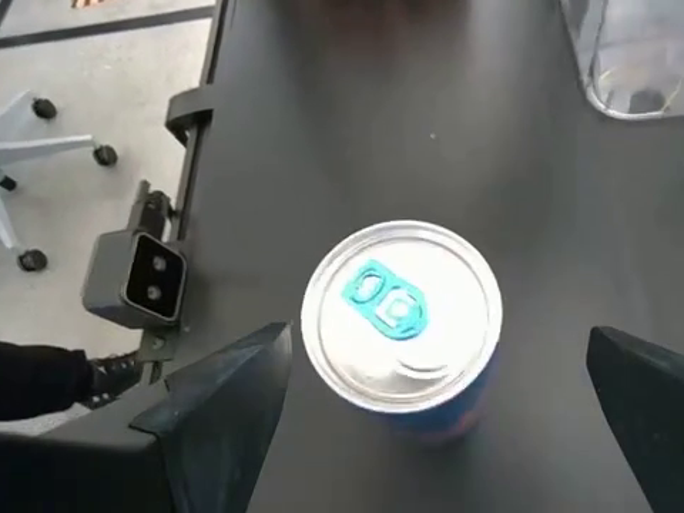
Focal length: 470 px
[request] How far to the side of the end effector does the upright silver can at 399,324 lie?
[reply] left by 0.01 metres
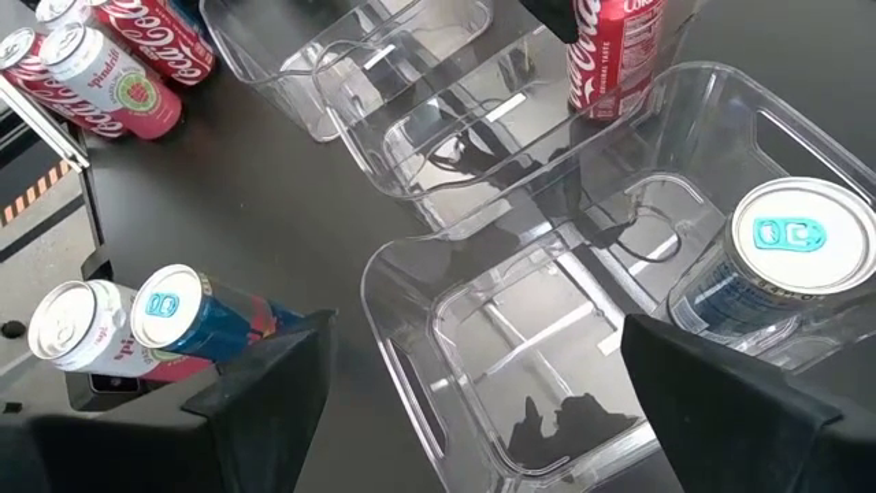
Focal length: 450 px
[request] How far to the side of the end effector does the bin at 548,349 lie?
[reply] right by 0.07 metres
